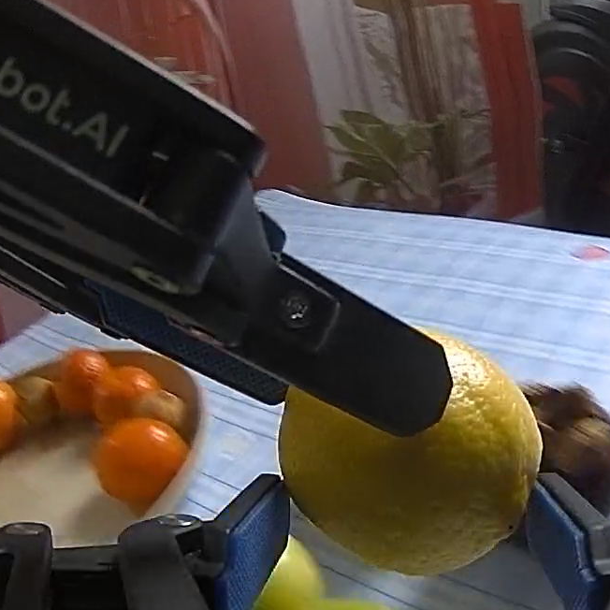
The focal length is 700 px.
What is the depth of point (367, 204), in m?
1.08
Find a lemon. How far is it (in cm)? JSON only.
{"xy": [416, 505], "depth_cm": 12.2}
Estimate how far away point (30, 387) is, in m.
0.36
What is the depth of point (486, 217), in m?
1.21
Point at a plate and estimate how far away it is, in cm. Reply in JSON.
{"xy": [42, 480], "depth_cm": 32.1}
